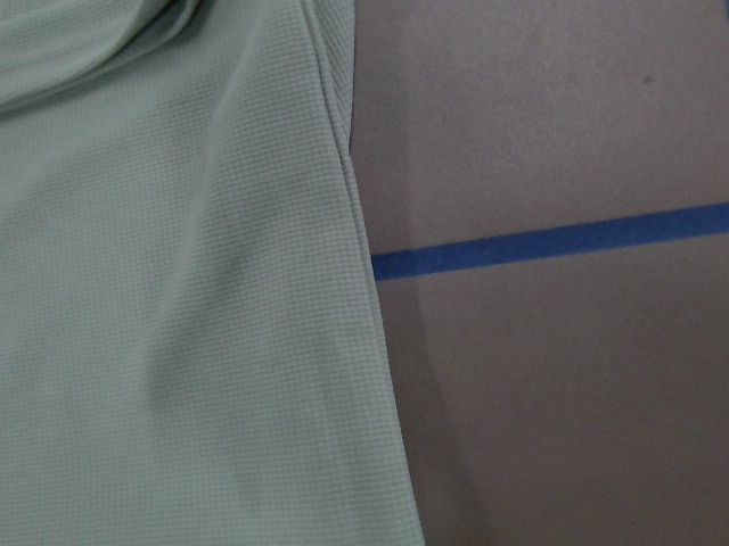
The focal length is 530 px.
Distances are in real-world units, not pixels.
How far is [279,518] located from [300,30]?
0.175m

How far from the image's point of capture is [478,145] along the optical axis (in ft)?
0.628

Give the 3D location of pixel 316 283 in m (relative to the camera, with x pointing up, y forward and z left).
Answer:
(-0.004, 0.182, 0.017)

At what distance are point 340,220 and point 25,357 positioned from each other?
5.61 inches

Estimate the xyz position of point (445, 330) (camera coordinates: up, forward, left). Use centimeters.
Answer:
(-2.1, 18.5, -2.8)

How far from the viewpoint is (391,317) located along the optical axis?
0.622 feet

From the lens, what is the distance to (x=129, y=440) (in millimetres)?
200

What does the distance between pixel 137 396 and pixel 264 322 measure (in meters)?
0.060

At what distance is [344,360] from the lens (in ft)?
0.579

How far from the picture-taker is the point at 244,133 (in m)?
0.200

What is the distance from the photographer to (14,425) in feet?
0.687

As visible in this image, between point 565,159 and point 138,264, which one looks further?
point 138,264

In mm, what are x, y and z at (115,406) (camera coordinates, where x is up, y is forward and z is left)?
(-52, 202, 96)

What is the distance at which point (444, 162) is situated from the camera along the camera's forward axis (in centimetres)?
19.3

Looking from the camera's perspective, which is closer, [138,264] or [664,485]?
[664,485]

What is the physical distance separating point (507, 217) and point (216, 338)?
11.4 centimetres

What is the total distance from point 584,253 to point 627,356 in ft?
0.121

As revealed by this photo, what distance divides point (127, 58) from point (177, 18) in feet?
0.088

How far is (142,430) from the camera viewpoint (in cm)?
19.9

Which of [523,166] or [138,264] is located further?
[138,264]

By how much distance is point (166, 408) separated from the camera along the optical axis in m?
0.197
